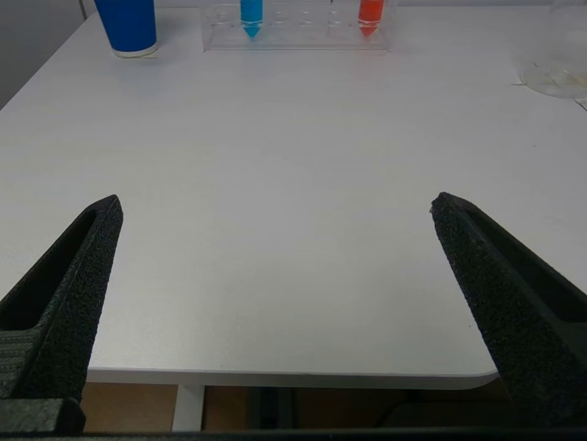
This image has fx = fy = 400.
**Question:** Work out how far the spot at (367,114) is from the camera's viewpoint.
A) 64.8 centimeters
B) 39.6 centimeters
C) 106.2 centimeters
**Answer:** B) 39.6 centimeters

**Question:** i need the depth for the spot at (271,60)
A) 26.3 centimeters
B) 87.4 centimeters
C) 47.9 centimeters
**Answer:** C) 47.9 centimeters

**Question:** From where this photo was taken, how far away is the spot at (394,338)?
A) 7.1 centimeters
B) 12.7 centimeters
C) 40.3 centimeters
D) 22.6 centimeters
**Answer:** D) 22.6 centimeters

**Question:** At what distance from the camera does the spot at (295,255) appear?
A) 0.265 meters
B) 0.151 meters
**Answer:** A) 0.265 meters

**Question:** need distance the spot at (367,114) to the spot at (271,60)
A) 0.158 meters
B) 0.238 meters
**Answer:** A) 0.158 meters

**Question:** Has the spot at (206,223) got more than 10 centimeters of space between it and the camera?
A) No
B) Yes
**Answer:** B) Yes

